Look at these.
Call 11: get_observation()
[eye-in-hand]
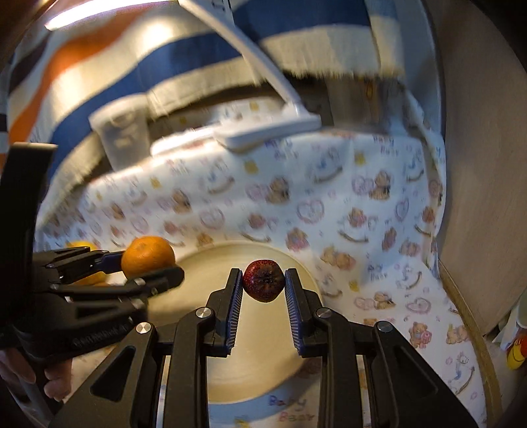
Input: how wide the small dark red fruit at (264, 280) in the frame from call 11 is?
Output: 1.0 inches
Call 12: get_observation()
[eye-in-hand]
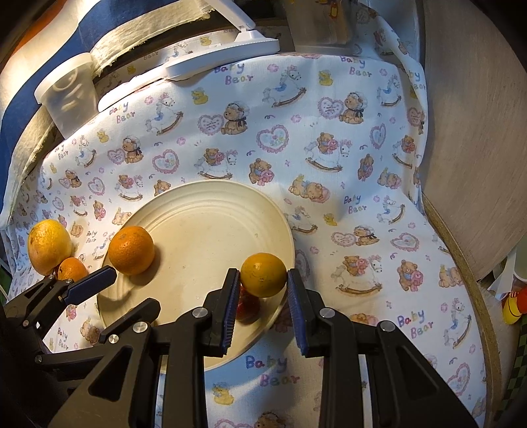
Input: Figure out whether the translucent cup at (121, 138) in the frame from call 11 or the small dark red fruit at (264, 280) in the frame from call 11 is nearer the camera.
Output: the small dark red fruit
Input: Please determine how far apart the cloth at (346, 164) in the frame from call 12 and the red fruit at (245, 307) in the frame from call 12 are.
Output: 7.0 inches
